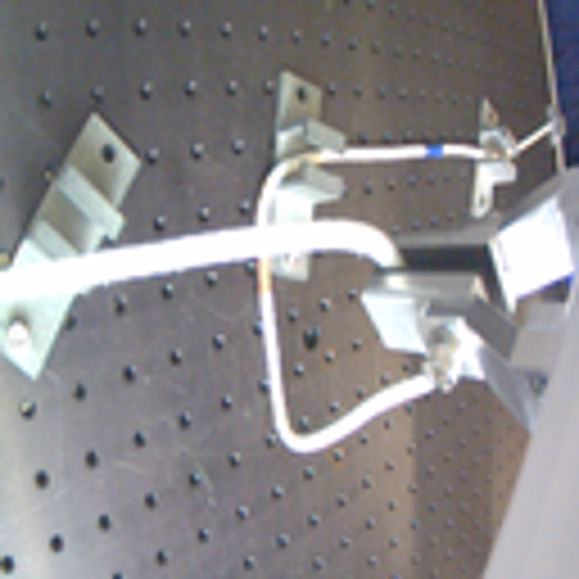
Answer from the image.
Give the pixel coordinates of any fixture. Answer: (x=92, y=183)
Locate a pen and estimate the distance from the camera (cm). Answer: There isn't a pen in this view.
